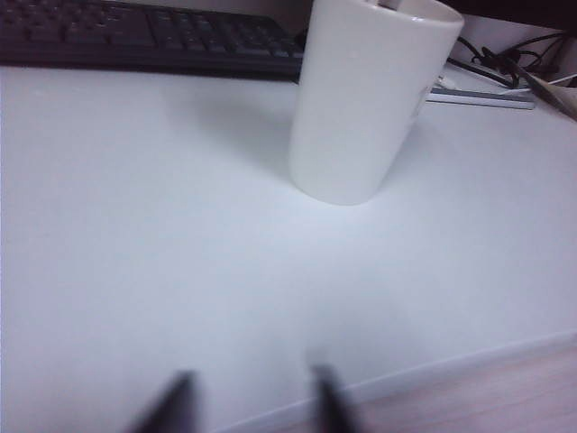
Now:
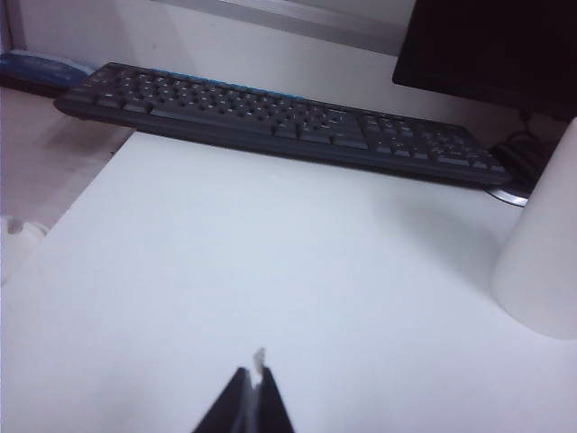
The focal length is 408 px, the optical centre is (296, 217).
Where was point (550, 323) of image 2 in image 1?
[334, 192]
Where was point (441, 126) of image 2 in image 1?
[245, 18]
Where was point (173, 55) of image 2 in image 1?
out of view
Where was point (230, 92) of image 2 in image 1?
out of view
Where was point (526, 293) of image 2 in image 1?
[309, 168]
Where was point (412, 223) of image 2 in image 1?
[209, 121]
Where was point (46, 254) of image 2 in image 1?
out of view
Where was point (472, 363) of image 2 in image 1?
[258, 244]
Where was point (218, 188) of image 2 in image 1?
out of view
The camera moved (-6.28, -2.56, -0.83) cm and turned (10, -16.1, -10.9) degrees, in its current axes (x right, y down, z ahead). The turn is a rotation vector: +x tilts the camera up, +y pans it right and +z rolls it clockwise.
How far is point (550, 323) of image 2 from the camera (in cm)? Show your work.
Same point in image 1: (334, 192)
Lens distortion: small
Corrected for the turn = (334, 192) rotated by (-10, 16.1, 10.9) degrees = (454, 284)
Disparity in x = 454 − 550 = -96 px
Pixels from centre = 454 − 296 = 158 px
Depth = (focal length × move right − pixels from centre × move ahead) / disparity = (408 × (-6.28) − 158 × (-0.83)) / (-96) = (-2562.24 − (-131.14)) / (-96) = -2431.1 / (-96) = 25.3 cm
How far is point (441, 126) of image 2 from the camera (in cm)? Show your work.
Same point in image 1: (245, 18)
Lens distortion: small
Corrected for the turn = (245, 18) rotated by (-10, 16.1, 10.9) degrees = (390, 103)
Disparity in x = 390 − 441 = -51 px
Pixels from centre = 390 − 296 = 94 px
Depth = (focal length × move right − pixels from centre × move ahead) / disparity = (408 × (-6.28) − 94 × (-0.83)) / (-51) = (-2562.24 − (-78.02)) / (-51) = -2484.22 / (-51) = 48.7 cm
